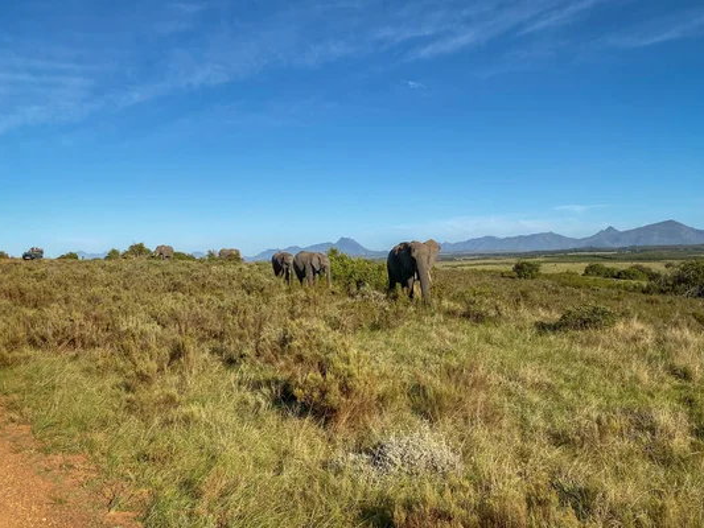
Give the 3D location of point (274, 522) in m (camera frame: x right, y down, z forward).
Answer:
(-0.61, 2.04, 3.50)

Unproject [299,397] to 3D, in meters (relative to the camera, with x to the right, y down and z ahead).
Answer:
(-0.66, 1.69, 5.58)

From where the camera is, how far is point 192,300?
42.2ft

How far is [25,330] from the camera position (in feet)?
28.2

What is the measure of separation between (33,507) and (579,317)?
11128 millimetres

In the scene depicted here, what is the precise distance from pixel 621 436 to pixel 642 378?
8.47ft

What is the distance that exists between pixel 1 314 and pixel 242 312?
18.7 ft

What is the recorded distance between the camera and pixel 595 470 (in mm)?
4058

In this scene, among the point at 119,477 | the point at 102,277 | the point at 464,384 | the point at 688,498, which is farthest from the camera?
the point at 102,277

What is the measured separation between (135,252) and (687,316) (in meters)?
54.3

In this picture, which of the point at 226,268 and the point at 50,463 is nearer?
the point at 50,463

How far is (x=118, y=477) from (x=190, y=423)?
1.04 meters

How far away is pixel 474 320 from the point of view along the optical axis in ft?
38.6

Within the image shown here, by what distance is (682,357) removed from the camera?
7.96 metres

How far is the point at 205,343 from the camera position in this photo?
861 cm

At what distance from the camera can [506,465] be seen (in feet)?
13.0

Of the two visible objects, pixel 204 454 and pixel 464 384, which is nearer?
pixel 204 454

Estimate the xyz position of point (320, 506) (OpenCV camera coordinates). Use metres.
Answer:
(-0.26, 2.01, 3.67)

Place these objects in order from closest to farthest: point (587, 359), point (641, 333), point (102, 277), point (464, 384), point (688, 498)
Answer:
point (688, 498) → point (464, 384) → point (587, 359) → point (641, 333) → point (102, 277)

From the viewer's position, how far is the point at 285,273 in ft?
80.3

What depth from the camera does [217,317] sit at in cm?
1014

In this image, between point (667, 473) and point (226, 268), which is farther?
point (226, 268)

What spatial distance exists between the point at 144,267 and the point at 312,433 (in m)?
27.7
